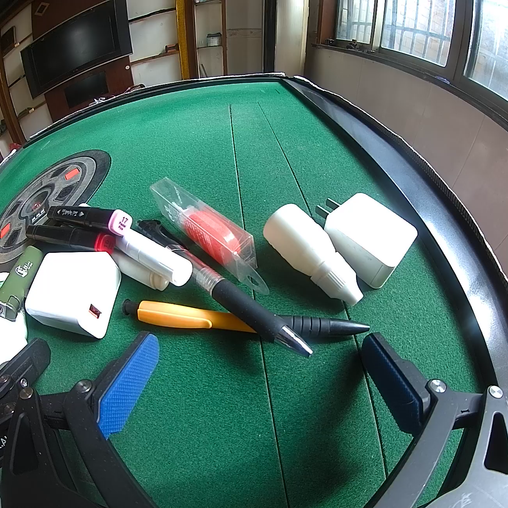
If you stretched a string from the orange pen at x=192, y=317 straight to the black-grip pen at x=247, y=305, how long would it be (centimetres)?
Answer:
They're about 2.9 cm apart.
How long would a straight line from the red insert at x=208, y=235 to the small white bottle at x=313, y=250 be (centimetres)?
Answer:
Somewhere around 5.6 cm.
What's the camera depth reading for the orange pen at x=192, y=317 (centimetres)?
Answer:
11.1 cm or so.
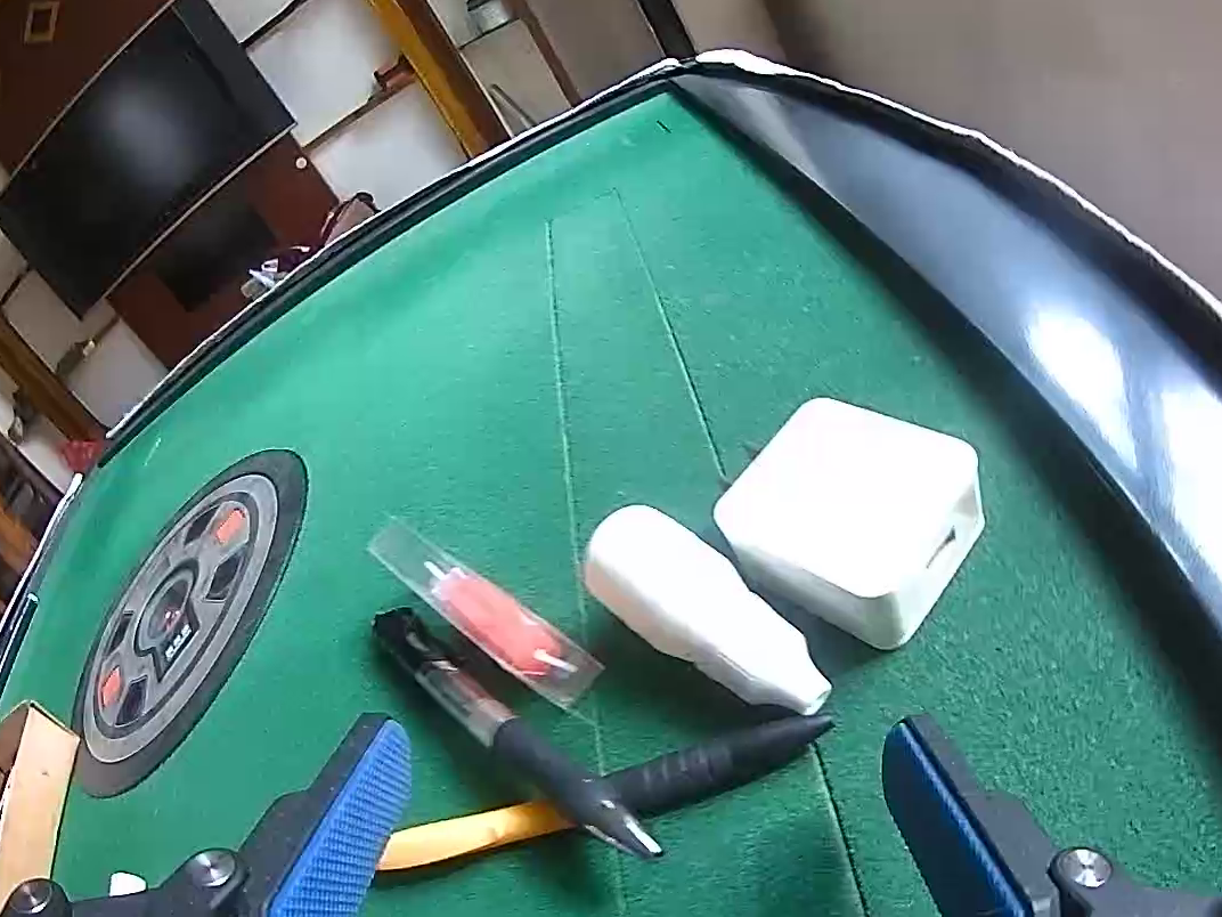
If you stretched a string from the white bottle at x=701, y=606 straight to the black pen at x=524, y=743, how long would it be (centimetres)?
Answer:
They're about 5.4 cm apart.
What's the camera depth reading for the black pen (centimetres)?
Answer:
15.9 cm or so.
